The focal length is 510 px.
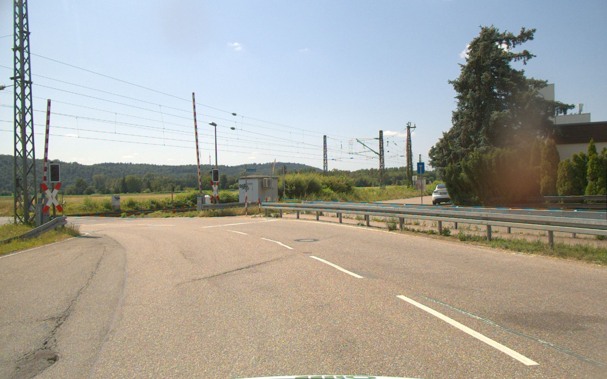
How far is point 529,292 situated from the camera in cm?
742

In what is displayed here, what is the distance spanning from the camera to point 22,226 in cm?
2175

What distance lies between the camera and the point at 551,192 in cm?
2366

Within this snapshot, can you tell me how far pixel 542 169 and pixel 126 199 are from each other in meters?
39.8

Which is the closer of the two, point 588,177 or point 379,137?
point 588,177

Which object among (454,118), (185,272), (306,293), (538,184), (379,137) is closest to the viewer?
(306,293)

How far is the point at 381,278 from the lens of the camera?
857 cm

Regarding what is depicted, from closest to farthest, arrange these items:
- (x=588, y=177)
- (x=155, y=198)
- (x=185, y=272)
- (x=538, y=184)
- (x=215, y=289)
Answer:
1. (x=215, y=289)
2. (x=185, y=272)
3. (x=588, y=177)
4. (x=538, y=184)
5. (x=155, y=198)

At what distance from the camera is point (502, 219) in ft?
42.5

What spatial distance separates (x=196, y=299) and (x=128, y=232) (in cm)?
1450

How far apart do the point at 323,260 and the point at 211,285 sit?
125 inches

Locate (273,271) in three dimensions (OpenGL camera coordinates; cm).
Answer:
(-65, -151, -946)

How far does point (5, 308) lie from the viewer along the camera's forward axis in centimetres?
681

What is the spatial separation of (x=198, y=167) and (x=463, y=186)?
16.0 metres

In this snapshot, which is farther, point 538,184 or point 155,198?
point 155,198

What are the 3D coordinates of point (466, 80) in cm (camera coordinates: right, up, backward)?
(886, 565, -2863)

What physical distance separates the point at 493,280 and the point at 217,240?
363 inches

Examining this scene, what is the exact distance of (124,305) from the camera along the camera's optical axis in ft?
22.5

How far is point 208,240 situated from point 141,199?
47468mm

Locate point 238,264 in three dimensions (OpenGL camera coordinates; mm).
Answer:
(-1420, -1515, -10387)

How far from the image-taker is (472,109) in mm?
29463

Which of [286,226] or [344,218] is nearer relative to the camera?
[286,226]

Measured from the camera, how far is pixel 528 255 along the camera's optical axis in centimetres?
1114
